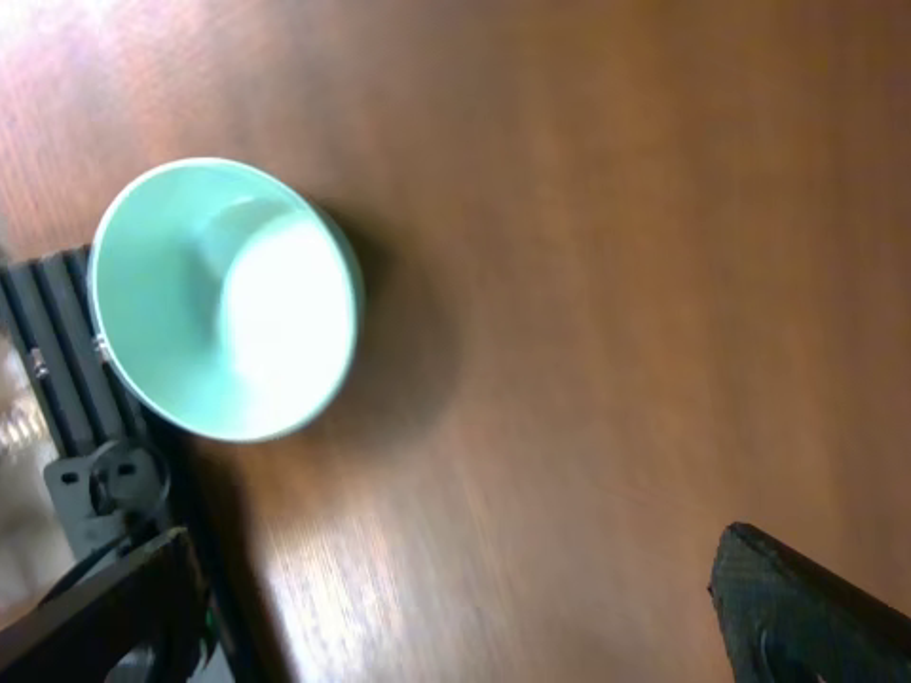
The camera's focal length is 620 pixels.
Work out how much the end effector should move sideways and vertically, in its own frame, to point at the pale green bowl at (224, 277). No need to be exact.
left 0.12 meters and down 0.03 meters
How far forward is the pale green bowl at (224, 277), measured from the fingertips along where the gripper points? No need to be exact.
0.22 meters
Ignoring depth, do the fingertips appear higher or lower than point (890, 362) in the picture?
lower
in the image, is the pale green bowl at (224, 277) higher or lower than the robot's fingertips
higher
